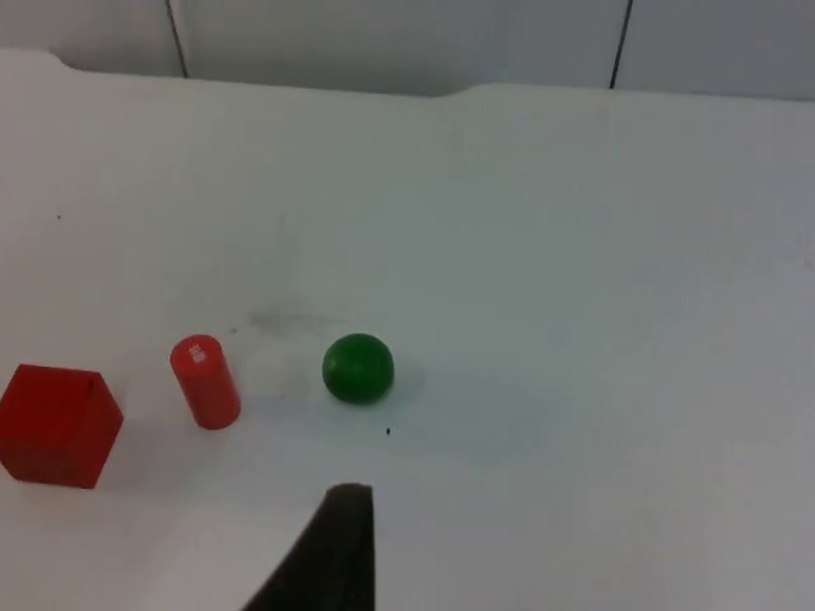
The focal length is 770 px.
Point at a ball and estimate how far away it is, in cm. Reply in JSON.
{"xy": [358, 368], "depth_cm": 46.6}
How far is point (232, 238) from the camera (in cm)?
58.6
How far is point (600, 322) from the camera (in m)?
0.529
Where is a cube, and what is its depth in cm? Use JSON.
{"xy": [54, 424], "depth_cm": 42.6}
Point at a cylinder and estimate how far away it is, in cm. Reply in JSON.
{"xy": [205, 381], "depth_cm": 44.1}
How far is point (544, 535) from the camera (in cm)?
43.2
